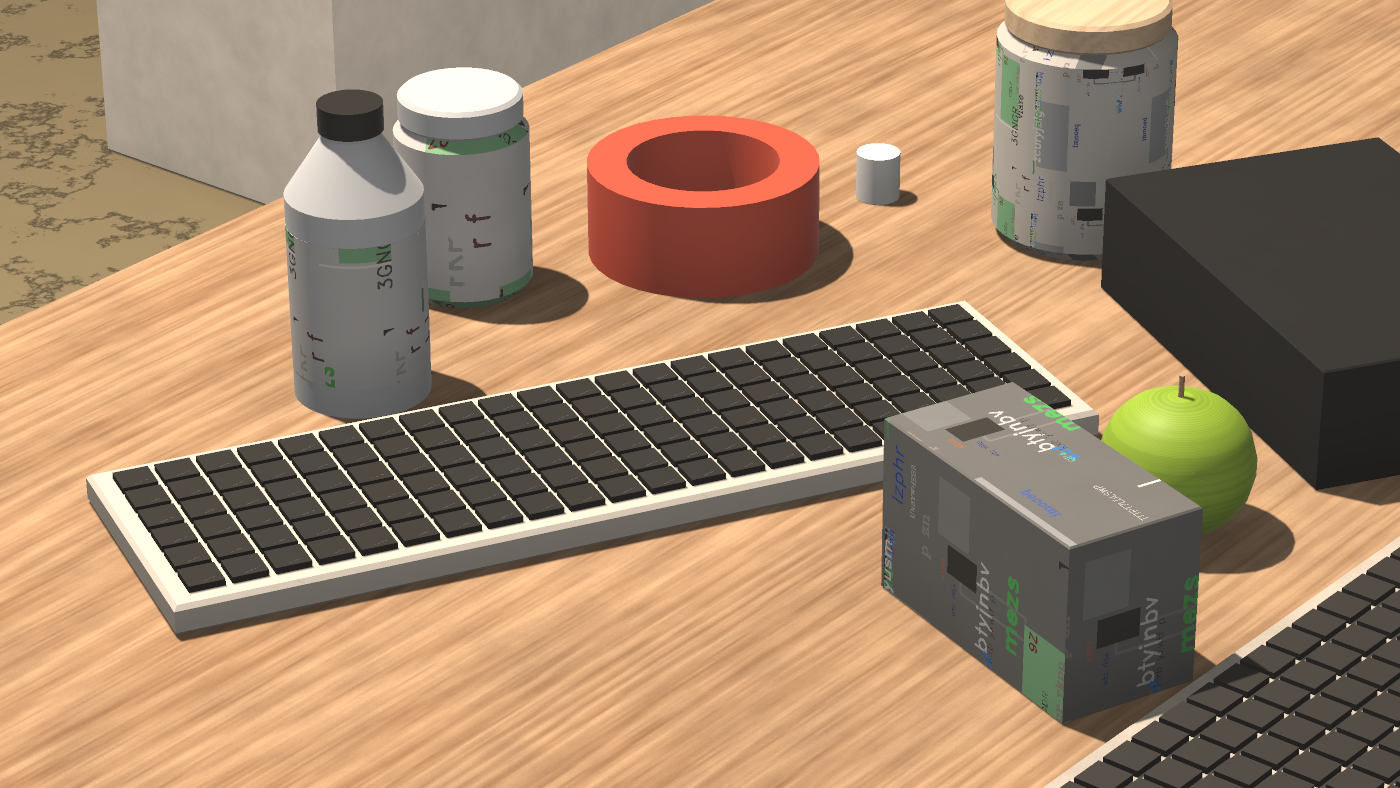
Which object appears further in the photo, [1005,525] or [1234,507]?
[1234,507]

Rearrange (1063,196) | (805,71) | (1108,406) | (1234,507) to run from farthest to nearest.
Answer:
(805,71) > (1063,196) > (1108,406) > (1234,507)

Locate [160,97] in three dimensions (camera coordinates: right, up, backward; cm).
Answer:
(-59.9, 32.9, -441.1)

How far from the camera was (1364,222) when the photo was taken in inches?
73.43

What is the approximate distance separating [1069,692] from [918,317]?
1.118 feet

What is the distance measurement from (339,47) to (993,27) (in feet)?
6.690

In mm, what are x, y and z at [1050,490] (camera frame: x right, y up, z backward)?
(140, -38, -1582)

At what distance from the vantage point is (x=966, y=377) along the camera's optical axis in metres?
1.815

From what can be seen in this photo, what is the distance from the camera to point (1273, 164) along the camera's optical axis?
6.321ft

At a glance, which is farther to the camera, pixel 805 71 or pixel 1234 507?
pixel 805 71

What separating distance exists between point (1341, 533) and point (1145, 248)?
22.0 centimetres

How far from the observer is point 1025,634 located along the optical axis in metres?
1.584

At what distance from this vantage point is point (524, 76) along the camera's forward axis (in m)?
4.468

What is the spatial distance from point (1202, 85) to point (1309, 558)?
1.744 ft

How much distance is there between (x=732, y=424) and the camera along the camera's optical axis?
1.775 m

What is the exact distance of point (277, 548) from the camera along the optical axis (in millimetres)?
1674

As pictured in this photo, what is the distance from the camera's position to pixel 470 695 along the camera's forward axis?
159.9 cm
